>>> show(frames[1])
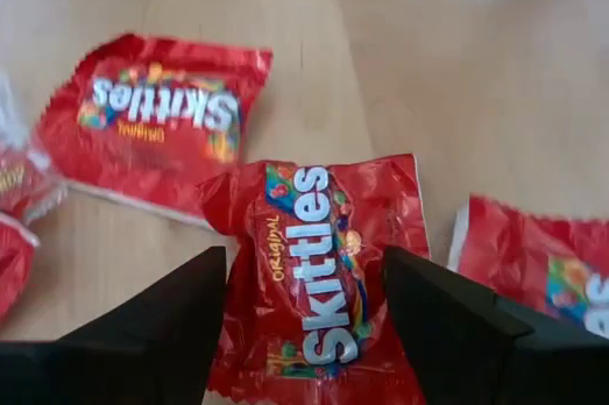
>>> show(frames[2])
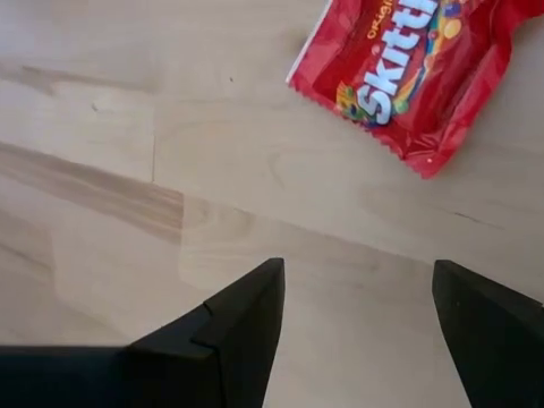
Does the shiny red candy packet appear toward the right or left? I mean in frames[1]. left
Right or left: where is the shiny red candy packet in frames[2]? right
